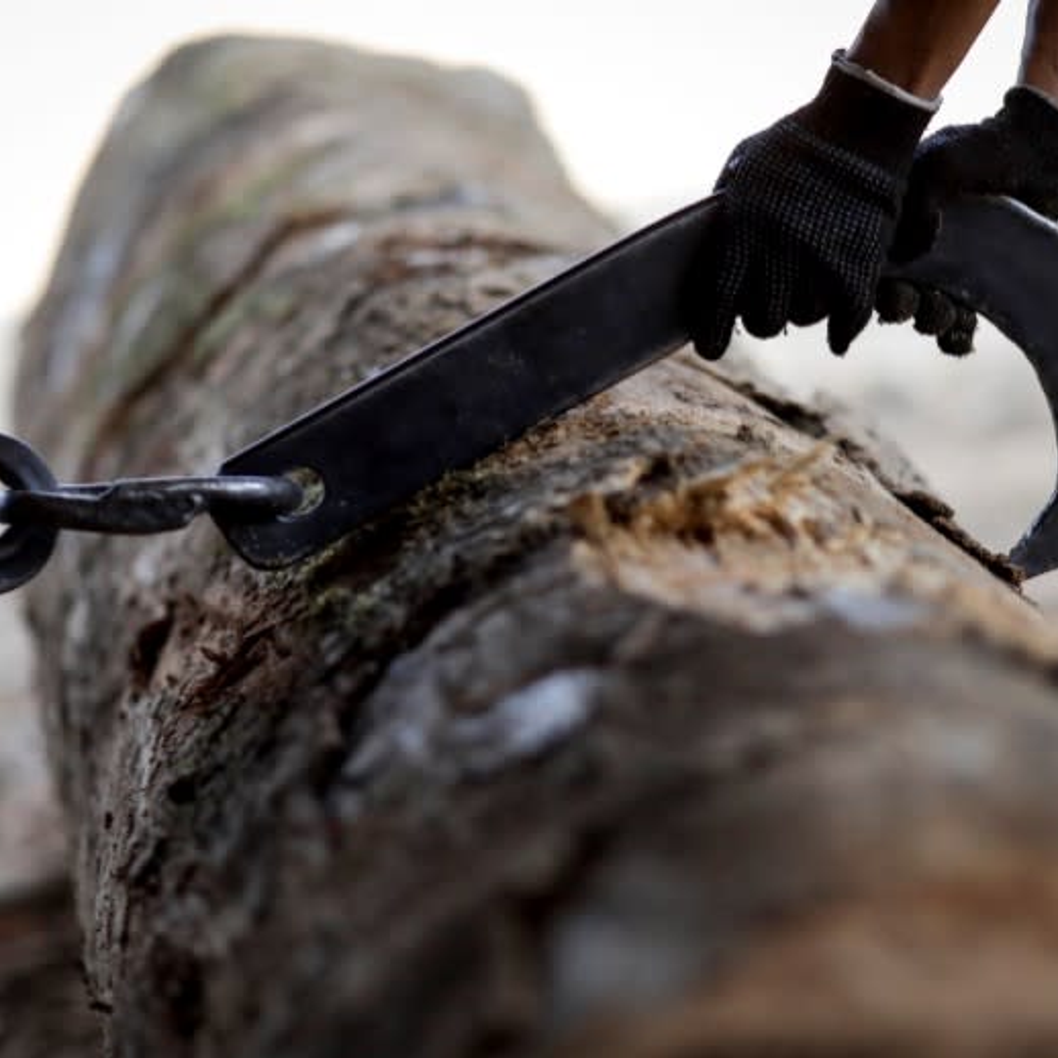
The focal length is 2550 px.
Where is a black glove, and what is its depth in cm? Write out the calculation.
Location: (809, 215)
Edges: (715, 358), (887, 84)
Size in pixels = √((887 - 715)² + (358 - 84)²) = 324 px
Real size ≈ 17.0 cm
Distance = focal length × real size / size in pixels = 2550 × 17.0 / 324 = 133.8 cm
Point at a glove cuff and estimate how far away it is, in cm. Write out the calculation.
Location: (867, 115)
Edges: (820, 92), (920, 141)
Size in pixels = √((920 - 820)² + (141 - 92)²) = 111 px
Real size ≈ 5.9 cm
Distance = focal length × real size / size in pixels = 2550 × 5.9 / 111 = 135.5 cm
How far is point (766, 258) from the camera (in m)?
1.34
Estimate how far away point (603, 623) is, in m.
1.12
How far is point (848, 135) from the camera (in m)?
1.34
